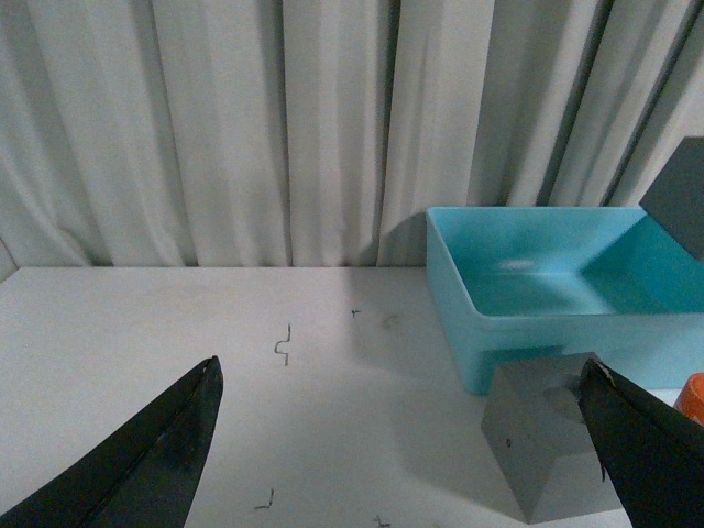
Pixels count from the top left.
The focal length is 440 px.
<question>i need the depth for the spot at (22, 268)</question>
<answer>61.4 centimeters</answer>
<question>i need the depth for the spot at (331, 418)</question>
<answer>40.8 centimeters</answer>
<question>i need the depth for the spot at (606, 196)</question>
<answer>59.3 centimeters</answer>
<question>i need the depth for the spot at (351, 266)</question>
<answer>63.3 centimeters</answer>
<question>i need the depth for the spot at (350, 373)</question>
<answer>45.6 centimeters</answer>
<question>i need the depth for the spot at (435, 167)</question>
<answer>54.3 centimeters</answer>
